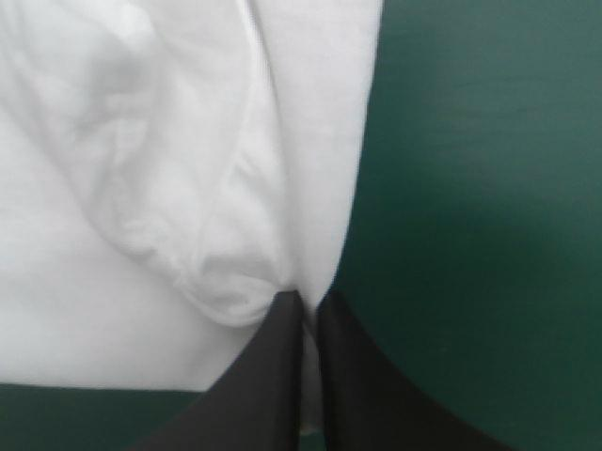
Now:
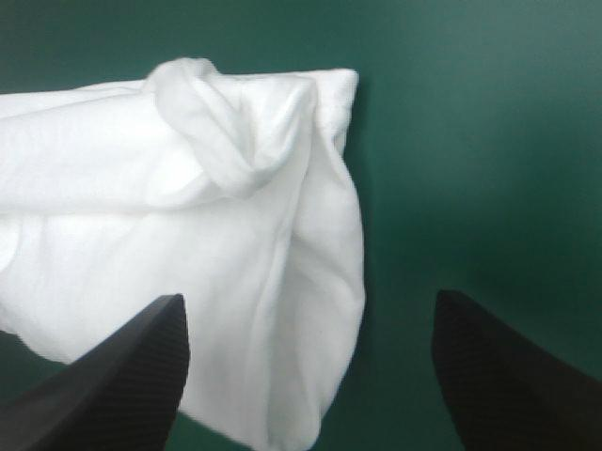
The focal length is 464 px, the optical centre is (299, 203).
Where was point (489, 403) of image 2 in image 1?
on the gripper
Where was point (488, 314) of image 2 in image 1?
on the gripper
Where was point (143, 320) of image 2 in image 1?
on the gripper
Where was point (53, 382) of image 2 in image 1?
on the gripper
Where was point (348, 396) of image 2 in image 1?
out of view
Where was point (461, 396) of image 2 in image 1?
on the gripper
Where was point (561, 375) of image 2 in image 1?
on the gripper
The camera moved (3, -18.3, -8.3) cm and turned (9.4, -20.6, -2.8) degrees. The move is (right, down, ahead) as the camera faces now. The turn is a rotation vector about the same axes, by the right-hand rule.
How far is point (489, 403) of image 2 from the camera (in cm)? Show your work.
In image 1: it moves with the camera, so can't triangulate
Depth ≈ 9.0 cm
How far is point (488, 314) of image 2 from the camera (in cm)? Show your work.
In image 1: it moves with the camera, so can't triangulate
Depth ≈ 10.3 cm
